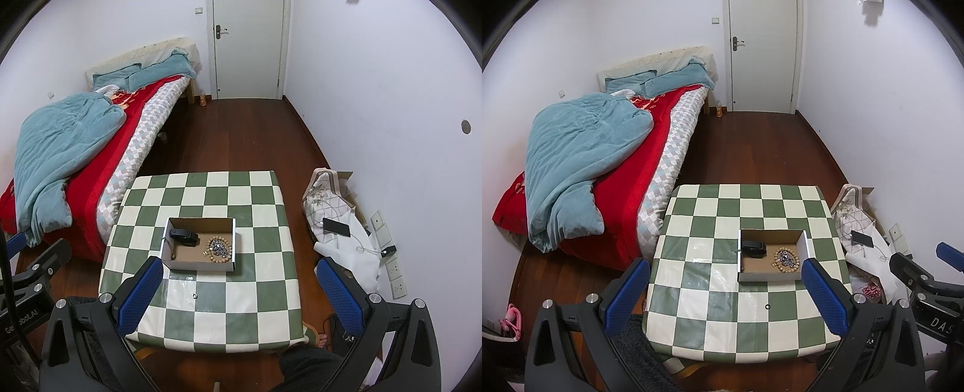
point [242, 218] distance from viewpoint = 557 millimeters
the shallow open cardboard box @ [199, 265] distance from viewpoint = 420 millimeters
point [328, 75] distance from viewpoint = 1015 millimeters
